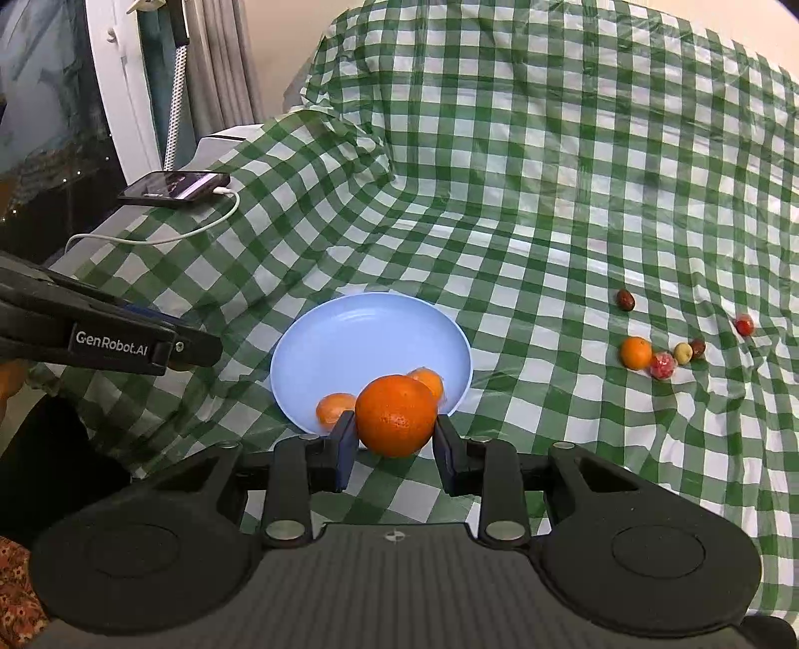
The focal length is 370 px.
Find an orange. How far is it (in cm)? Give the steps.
Position in the image: (395, 409)
Edges: (396, 375), (396, 457)
Apparent size = 457 − 375 = 82 px
Actual size ≈ 3.2 cm
Depth = focal length × actual size ÷ apparent size = 370 × 3.2 ÷ 82 = 14.4 cm
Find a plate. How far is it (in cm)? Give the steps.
Position in the image: (350, 341)
Edges: (270, 375), (468, 343)
Apparent size = √((468 − 270)² + (375 − 343)²) = 201 px
Actual size ≈ 20.3 cm
Depth = focal length × actual size ÷ apparent size = 370 × 20.3 ÷ 201 = 37.4 cm
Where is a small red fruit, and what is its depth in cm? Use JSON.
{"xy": [661, 368], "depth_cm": 34.0}
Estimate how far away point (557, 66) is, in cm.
46.1
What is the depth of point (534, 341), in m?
0.408
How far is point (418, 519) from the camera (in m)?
0.270
